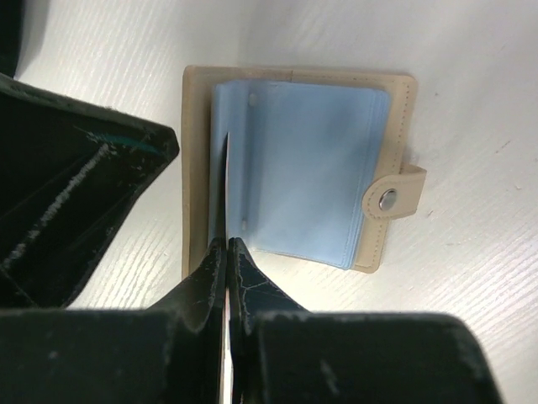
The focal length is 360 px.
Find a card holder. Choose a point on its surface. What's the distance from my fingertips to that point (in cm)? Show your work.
Where the fingertips would meet: pixel (227, 244), depth ≈ 15.0 cm
Card holder: pixel (385, 201), depth ≈ 17.6 cm
Forward = object depth − fingertip depth = 17.6 − 15.0 = 2.6 cm
Right of the fingertips ≈ 7.6 cm
Down from the fingertips ≈ -1.8 cm
Total distance = √(forward² + right² + down²) = √(2.6² + 7.6² + (-1.8)²) = 8.2 cm
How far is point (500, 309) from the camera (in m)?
0.190
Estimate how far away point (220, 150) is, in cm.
15.8
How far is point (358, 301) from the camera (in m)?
0.213
